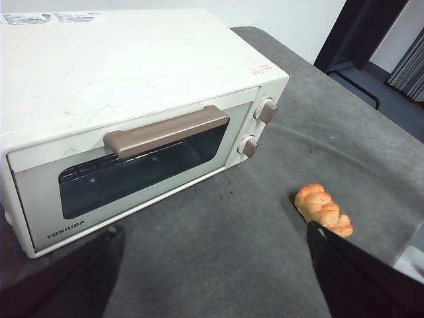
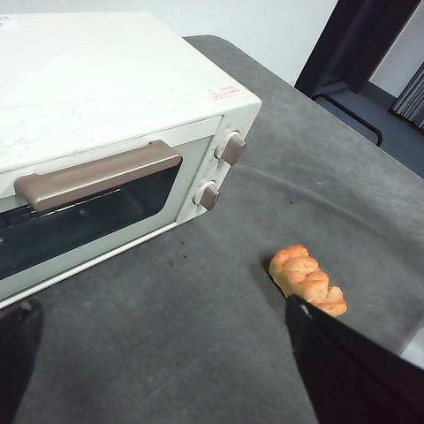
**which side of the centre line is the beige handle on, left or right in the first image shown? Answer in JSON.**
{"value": "left"}

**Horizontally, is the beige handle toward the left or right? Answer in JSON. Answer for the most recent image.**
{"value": "left"}

